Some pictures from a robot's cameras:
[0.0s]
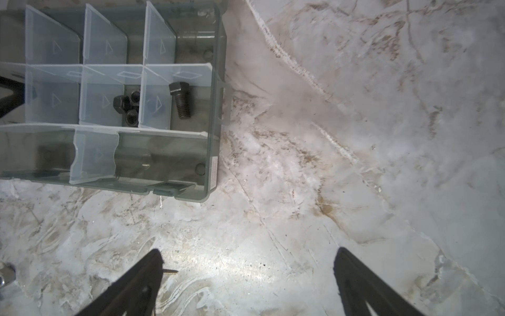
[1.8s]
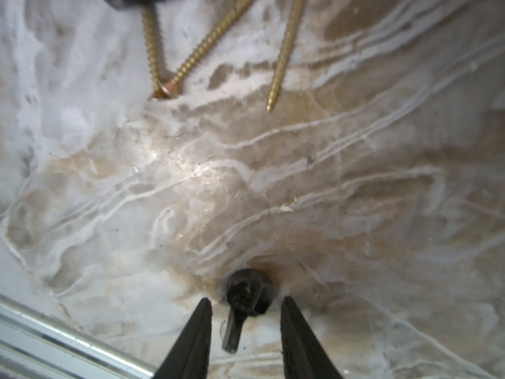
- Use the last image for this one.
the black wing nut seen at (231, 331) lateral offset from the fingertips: 0.6 cm left
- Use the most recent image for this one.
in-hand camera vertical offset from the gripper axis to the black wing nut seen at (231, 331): 0.9 cm down
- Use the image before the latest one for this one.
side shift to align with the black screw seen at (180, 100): 8.2 cm left
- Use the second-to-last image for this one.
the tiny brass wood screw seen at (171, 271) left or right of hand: Left
